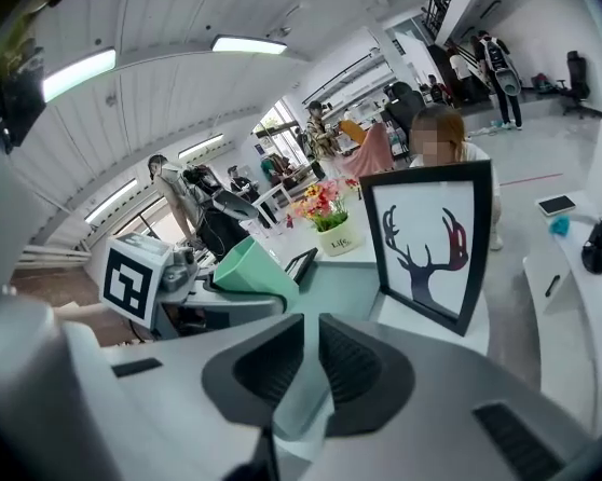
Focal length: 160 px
Q1. Can you estimate how far the cup @ x=248, y=268 is from the tray @ x=350, y=282? (in cm)
A1. 24.6

Q2. what depth is the spot at pixel x=186, y=132 at
(in cm)
A2. 245.6

Q3. Can you tell how far the spot at pixel x=250, y=119 is from the camera? (in cm)
A3. 352.9

Q4. the cup @ x=248, y=268 or the tray @ x=350, y=282 nearer to camera
A4. cup

Q5. Out of the spot at pixel x=186, y=142 and the spot at pixel x=445, y=293, which is closer in?
A5. spot at pixel x=445, y=293

Q6. distance from camera to the spot at pixel x=264, y=113? (in cm)
A6. 361.7

Q7. Is the spot at pixel x=330, y=287 less than 82 centimeters from the camera?
A7. Yep.

Q8. Looking at this photo, what's the depth of the spot at pixel x=381, y=184? (in cm)
A8. 17.8

